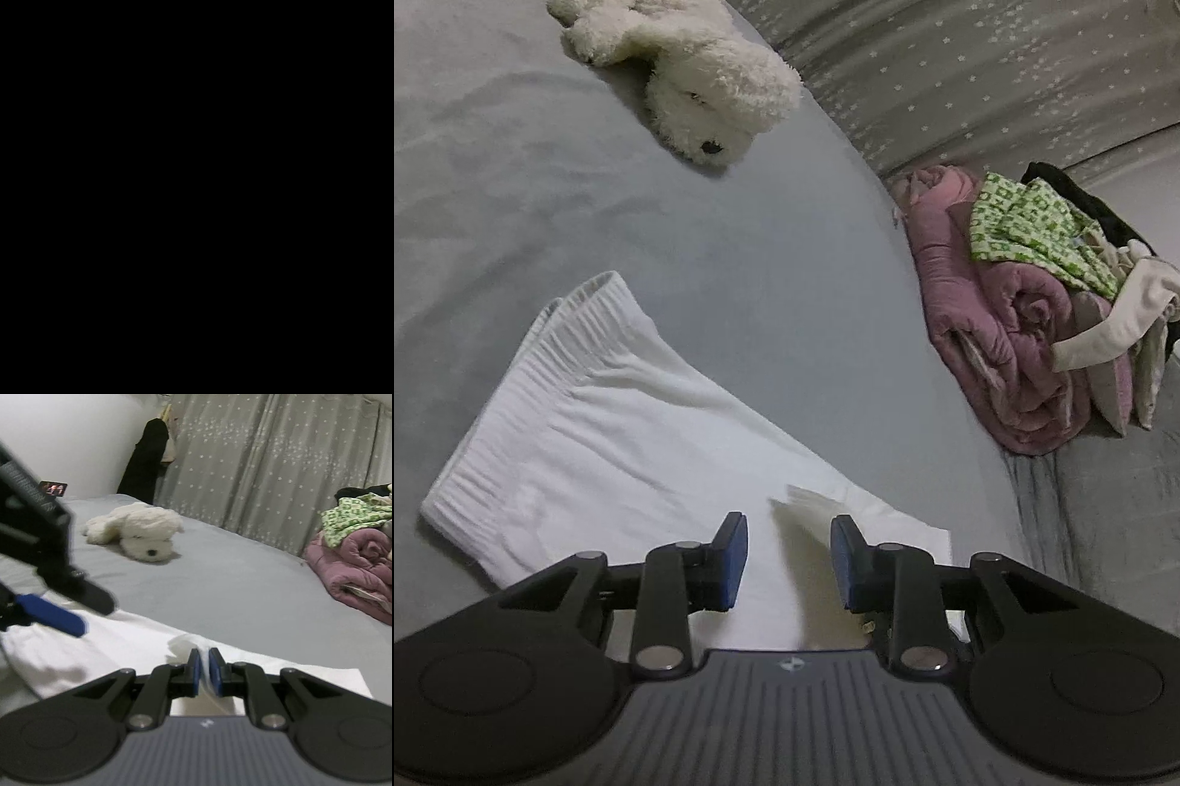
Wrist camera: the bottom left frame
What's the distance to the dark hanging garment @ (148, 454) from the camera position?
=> 216.0 centimeters.
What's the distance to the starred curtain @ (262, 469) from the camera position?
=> 204.8 centimeters.
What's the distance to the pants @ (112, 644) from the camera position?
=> 20.8 centimeters.
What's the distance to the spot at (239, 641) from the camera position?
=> 29.0 centimeters.
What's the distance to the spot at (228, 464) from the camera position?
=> 214.9 centimeters.
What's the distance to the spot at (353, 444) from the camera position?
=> 159.9 centimeters.
